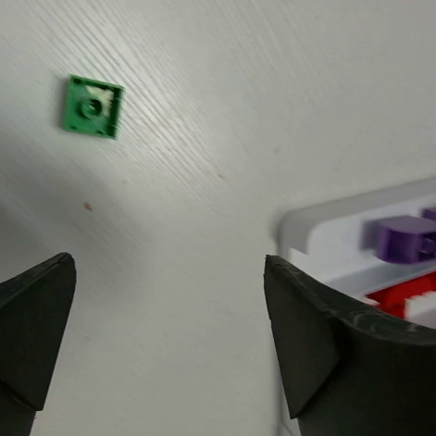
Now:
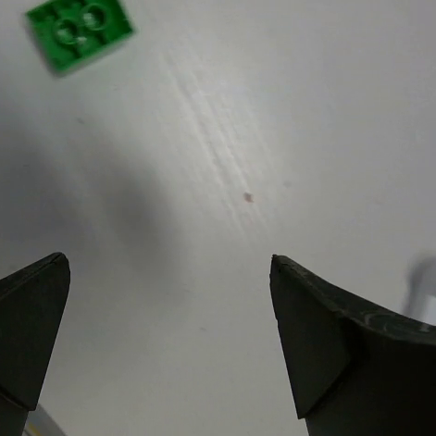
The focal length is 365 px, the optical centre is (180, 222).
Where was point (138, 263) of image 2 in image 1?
out of view
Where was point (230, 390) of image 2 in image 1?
[135, 380]
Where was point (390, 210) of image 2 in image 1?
[237, 178]
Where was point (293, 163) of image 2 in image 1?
[125, 159]
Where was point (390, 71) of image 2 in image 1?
[195, 47]
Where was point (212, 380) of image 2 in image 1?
[114, 377]
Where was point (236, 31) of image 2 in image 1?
[17, 43]
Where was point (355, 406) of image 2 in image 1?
on the gripper
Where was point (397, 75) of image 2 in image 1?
[204, 49]
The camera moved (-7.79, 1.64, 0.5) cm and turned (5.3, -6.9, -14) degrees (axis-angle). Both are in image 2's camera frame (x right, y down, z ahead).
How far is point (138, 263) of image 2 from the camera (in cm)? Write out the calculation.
Match in image 1: out of view, so can't triangulate
Depth ≈ 25.3 cm
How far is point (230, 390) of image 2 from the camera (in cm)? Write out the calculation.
Match in image 1: (135, 380)
Lens distortion: small
Without the rotation = (135, 380) rotated by (-5.3, 6.9, 14) degrees = (136, 408)
Disparity in x = 136 − 230 = -94 px
Pixels from centre = 136 − 180 = -44 px
Depth = (focal length × move right − pixels from centre × move ahead) / disparity = (365 × (-7.79) − (-44) × 0.5) / (-94) = (-2843.35 − (-22)) / (-94) = -2821.35 / (-94) = 30.0 cm
